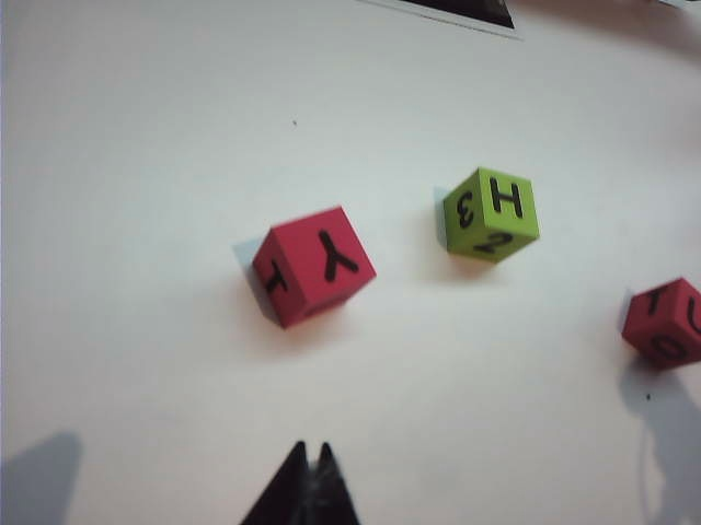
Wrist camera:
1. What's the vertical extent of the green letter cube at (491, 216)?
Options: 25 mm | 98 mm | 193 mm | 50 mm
50 mm
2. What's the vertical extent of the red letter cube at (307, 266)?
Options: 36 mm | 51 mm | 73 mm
51 mm
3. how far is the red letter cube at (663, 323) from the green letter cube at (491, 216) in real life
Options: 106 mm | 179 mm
179 mm
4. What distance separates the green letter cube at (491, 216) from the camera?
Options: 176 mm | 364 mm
364 mm
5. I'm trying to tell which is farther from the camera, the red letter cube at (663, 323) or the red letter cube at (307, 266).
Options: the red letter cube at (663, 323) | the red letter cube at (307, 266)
the red letter cube at (663, 323)
